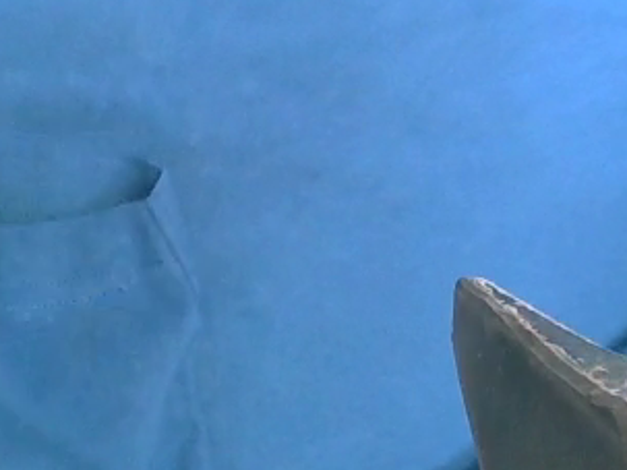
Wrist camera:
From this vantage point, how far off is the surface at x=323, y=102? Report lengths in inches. 10.9 inches
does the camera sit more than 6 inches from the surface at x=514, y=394 no
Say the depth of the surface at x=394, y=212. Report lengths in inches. 11.6 inches
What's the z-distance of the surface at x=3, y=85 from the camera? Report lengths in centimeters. 22.8 centimeters
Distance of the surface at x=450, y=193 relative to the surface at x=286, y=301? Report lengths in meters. 0.076 meters
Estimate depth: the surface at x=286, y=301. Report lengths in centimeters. 27.8 centimeters
